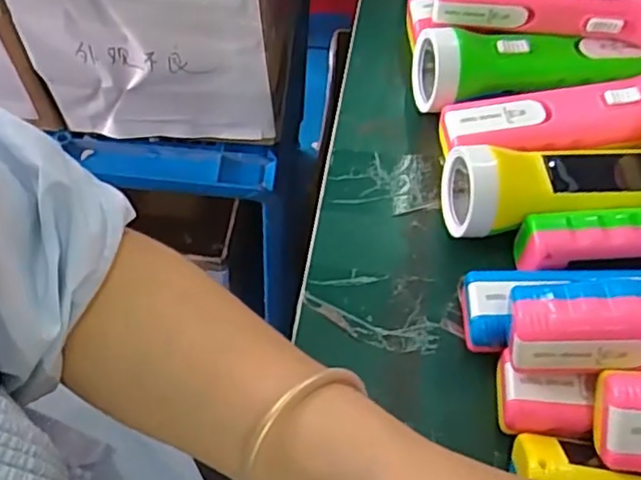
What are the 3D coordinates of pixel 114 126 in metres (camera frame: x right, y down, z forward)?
(-0.207, -0.114, 0.642)

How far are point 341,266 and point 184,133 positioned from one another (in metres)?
0.32

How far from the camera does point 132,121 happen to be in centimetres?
63.5

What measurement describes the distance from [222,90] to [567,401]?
0.40 metres

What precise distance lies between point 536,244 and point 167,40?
0.35m

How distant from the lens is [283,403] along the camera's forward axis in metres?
0.24

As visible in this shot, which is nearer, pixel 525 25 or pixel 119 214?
pixel 119 214

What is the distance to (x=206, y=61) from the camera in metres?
0.56

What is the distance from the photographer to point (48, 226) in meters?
0.26

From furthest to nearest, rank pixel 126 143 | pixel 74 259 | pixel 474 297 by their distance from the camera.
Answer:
pixel 126 143 → pixel 474 297 → pixel 74 259

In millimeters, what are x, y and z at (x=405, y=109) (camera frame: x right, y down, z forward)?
(58, -90, 451)

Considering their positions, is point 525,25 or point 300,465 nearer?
point 300,465

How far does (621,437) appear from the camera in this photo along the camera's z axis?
11.17 inches

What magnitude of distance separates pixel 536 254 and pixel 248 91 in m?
0.33

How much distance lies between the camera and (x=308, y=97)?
124.3 centimetres

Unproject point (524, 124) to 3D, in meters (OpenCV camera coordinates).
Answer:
(0.124, -0.070, 0.403)

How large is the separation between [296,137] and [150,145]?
66.7 cm

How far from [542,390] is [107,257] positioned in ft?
0.71

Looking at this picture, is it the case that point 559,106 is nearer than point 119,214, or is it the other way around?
point 119,214

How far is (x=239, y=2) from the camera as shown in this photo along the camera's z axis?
50.3 cm

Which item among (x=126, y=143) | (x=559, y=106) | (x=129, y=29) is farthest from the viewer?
(x=126, y=143)

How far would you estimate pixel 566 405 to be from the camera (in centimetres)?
31.7

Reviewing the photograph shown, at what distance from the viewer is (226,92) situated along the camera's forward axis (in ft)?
1.95
